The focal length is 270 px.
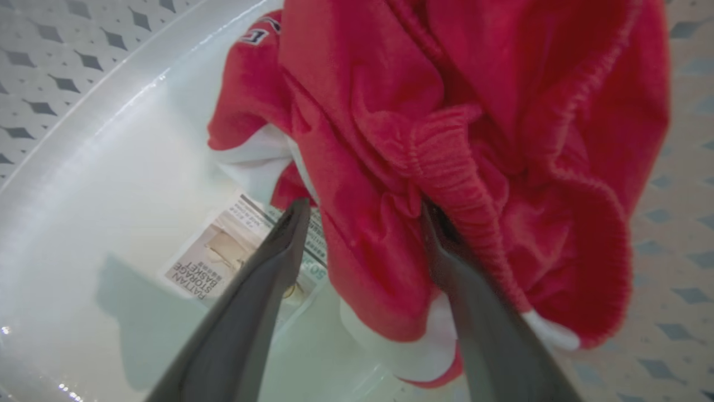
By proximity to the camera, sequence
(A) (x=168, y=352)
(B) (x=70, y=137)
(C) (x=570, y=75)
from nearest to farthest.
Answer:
(C) (x=570, y=75), (B) (x=70, y=137), (A) (x=168, y=352)

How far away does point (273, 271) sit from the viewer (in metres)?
0.07

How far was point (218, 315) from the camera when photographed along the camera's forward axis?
0.06 m

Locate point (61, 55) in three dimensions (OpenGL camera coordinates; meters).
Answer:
(-0.105, 0.049, -0.090)

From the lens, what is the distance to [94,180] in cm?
12.0

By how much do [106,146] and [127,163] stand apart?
11mm

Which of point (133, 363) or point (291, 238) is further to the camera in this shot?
point (133, 363)

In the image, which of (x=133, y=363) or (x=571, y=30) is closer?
(x=571, y=30)

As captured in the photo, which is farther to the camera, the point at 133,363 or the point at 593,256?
the point at 133,363

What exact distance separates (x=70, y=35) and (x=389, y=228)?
128 mm

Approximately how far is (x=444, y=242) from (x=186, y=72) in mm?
136

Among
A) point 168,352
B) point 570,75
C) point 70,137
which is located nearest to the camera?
point 570,75

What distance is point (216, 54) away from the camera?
5.08 inches

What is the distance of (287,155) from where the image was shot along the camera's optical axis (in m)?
0.10

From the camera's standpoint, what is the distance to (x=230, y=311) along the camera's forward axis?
2.44 inches

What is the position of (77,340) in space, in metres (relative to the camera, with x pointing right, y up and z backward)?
(-0.132, -0.069, -0.120)

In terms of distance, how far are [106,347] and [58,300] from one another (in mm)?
31

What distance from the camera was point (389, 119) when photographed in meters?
0.08

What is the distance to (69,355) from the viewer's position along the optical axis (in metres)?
0.12

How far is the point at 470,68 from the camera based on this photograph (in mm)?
81

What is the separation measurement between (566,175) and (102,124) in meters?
0.18

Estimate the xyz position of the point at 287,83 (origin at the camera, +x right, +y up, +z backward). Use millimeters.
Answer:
(-22, 34, -85)
